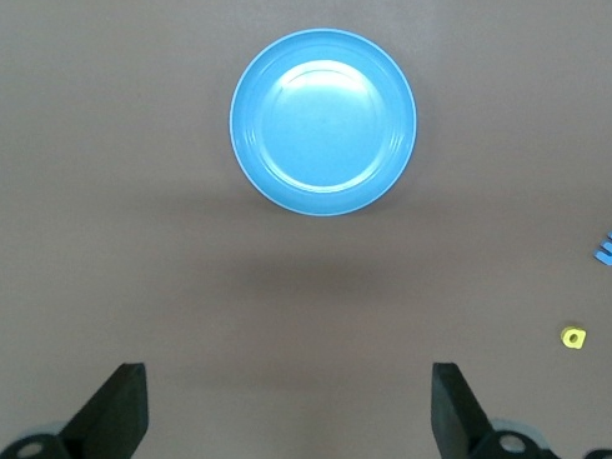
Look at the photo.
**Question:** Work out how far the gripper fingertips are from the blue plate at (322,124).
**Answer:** 38.9 centimeters

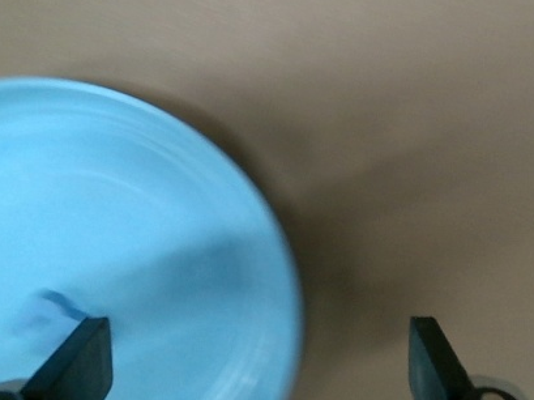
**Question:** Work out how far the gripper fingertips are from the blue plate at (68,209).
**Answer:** 10.1 centimeters

